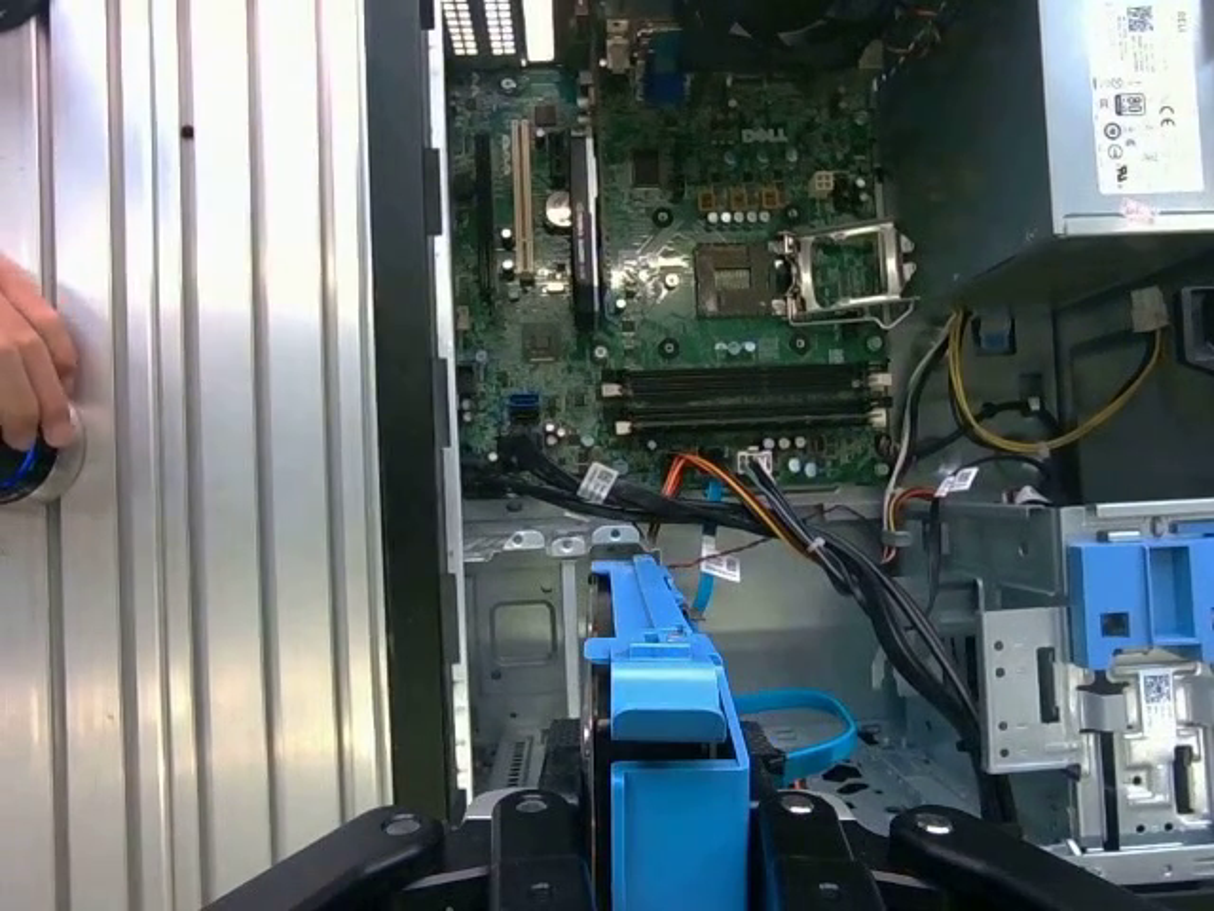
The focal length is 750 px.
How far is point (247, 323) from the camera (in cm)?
43.1
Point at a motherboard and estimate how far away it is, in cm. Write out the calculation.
Pixel: (630, 331)
Edge pixels: (668, 74), (668, 458)
Size in pixels = 458 - 74 = 384 px
Physical size ~ 21.5 cm
Depth = focal length * physical size / size in pixels = 750 * 21.5 / 384 = 42.0 cm
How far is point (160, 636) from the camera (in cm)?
42.2
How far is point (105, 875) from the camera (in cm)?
41.4
